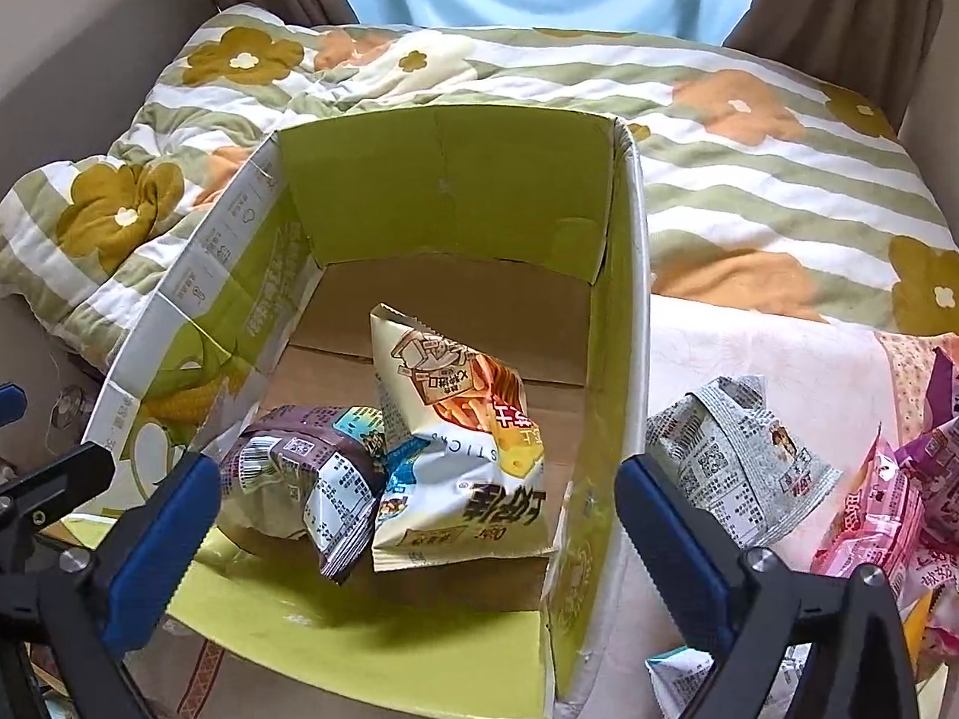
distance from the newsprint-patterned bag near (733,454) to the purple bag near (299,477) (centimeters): 21.4
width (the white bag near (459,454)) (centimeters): 7.5
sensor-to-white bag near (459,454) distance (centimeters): 18.6
